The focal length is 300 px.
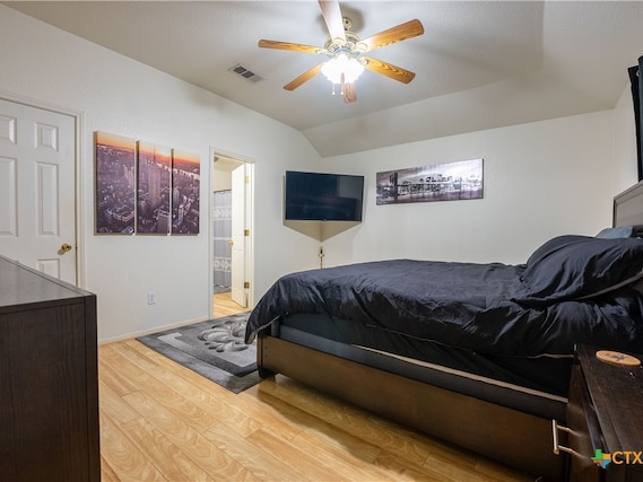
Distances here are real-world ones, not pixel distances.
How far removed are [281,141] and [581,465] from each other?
14.5 feet

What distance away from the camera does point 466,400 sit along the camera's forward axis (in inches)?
53.7

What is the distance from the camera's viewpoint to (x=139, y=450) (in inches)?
58.0

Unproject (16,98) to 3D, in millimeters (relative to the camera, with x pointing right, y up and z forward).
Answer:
(-2335, 1090, 2319)

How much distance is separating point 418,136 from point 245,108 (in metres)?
2.35

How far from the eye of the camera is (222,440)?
1.54 meters

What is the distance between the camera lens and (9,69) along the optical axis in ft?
7.52

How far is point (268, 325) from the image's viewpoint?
6.87 ft

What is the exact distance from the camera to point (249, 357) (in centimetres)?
249

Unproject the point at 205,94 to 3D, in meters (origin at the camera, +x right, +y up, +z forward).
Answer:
(-1.34, 1.69, 3.45)

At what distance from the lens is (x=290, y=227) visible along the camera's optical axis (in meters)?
4.67

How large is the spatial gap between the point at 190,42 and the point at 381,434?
10.8 feet

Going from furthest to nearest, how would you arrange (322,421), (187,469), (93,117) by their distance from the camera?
(93,117)
(322,421)
(187,469)

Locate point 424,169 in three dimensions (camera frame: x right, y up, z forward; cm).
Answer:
(143, 99, 411)

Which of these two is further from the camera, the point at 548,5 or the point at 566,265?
the point at 548,5

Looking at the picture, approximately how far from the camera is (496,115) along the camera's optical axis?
343cm

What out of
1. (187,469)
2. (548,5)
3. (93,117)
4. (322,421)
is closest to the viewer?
(187,469)

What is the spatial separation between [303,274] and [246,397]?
0.87 m

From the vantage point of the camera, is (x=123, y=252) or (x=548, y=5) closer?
(x=548, y=5)

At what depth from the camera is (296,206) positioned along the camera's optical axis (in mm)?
4441

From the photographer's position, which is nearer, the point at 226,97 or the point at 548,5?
the point at 548,5

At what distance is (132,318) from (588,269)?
11.5 ft

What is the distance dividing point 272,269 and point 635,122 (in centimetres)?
408
